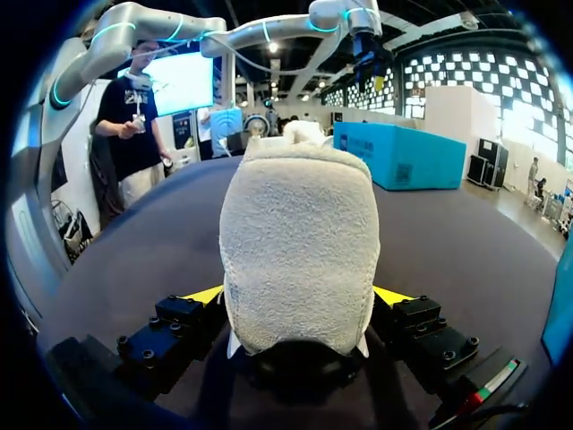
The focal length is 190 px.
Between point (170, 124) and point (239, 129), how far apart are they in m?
2.41

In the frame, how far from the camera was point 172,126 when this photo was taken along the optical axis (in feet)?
11.22

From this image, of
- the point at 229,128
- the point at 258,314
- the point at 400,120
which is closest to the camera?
the point at 258,314

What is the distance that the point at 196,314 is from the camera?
70 mm

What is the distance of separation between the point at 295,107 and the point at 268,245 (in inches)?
286.17

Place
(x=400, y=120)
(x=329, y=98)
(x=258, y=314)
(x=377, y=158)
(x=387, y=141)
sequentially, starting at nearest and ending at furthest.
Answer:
(x=258, y=314) < (x=387, y=141) < (x=377, y=158) < (x=400, y=120) < (x=329, y=98)

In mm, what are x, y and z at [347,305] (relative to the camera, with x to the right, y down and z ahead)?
(18, 32, 63)

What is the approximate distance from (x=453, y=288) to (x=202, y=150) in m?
3.81

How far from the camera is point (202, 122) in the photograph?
2.52 m

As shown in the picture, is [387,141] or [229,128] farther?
[229,128]

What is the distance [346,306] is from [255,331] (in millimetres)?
36

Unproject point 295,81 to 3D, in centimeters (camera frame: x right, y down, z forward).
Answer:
(-12.7, -548.8, 595.9)

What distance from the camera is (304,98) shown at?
6.28 meters

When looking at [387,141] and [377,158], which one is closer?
[387,141]

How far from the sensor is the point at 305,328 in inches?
2.41

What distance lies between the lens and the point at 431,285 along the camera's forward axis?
145mm

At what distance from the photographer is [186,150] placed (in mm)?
3491

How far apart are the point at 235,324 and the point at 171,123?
509.0 centimetres

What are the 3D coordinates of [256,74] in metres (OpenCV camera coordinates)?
(-1.595, -5.444, 5.378)

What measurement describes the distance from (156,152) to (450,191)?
1.47m

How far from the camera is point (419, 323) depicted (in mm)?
62

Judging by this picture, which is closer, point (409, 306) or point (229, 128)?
point (409, 306)

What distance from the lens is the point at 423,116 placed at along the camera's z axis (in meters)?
4.22
